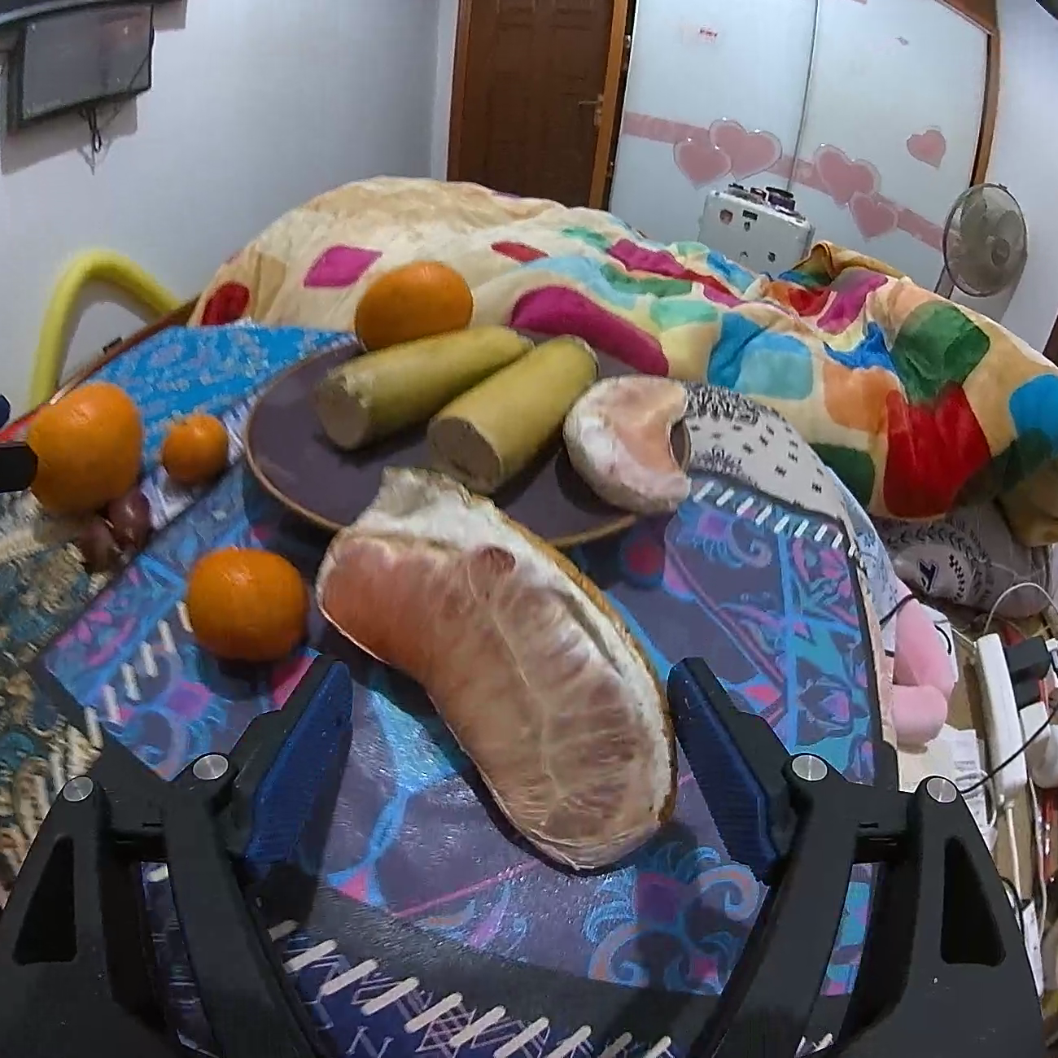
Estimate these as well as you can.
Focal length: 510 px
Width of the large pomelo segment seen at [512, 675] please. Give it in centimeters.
4.9 cm
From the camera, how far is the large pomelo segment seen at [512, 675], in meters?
0.112 m
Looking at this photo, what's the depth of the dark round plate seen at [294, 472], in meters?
0.182 m
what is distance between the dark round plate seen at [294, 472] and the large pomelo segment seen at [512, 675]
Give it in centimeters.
12.3 cm
